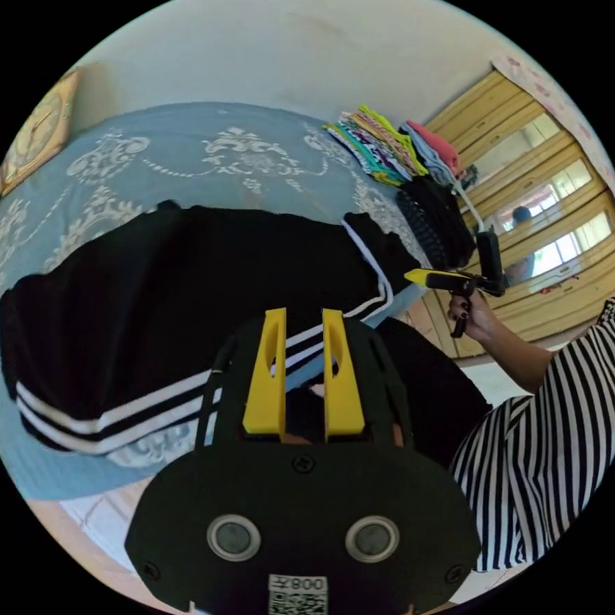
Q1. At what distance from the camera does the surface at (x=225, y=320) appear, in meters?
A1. 0.228 m

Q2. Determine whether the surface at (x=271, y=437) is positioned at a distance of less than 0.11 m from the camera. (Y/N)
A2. Y

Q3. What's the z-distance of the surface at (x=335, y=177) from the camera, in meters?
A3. 0.535 m

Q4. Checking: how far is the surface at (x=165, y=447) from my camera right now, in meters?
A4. 0.152 m

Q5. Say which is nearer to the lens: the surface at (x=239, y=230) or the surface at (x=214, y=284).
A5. the surface at (x=214, y=284)

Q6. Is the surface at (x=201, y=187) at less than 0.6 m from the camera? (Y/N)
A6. Y

